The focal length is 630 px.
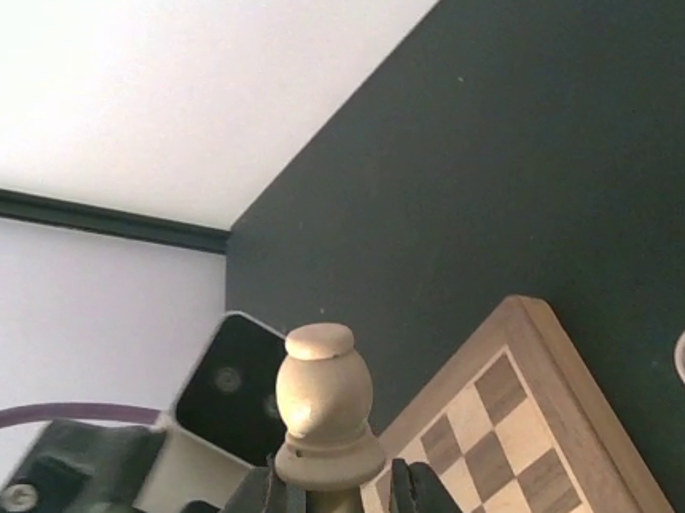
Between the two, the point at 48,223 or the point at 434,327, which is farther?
the point at 48,223

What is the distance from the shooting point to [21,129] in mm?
687

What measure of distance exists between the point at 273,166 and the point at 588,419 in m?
0.559

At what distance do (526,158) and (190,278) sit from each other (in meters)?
0.635

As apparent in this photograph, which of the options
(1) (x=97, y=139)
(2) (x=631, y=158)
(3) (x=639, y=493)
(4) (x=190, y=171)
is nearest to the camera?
(3) (x=639, y=493)

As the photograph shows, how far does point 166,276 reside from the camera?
90.3 centimetres

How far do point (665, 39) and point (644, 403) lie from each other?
182mm

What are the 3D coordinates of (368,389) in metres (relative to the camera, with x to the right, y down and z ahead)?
(0.004, 0.018, 0.085)

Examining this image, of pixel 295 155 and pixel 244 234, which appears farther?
pixel 244 234

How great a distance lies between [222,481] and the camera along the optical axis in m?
0.178

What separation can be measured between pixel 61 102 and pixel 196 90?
0.147 m

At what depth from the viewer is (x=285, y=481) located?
3.22 inches

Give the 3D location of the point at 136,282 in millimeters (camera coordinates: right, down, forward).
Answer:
(-294, 38, 876)

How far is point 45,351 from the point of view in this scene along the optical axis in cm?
78.2

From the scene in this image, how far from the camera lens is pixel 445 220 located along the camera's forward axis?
454 millimetres

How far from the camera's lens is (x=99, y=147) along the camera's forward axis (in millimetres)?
727

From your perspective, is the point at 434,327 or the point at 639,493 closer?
the point at 639,493

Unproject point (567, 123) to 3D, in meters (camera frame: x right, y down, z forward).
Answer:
(0.131, -0.077, 0.369)

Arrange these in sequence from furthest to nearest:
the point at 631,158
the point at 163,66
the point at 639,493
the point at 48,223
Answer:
the point at 48,223 > the point at 163,66 > the point at 631,158 > the point at 639,493

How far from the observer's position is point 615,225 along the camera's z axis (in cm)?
32.8

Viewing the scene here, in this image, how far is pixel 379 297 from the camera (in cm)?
51.3

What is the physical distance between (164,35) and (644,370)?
0.482 metres

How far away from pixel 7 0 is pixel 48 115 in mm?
162
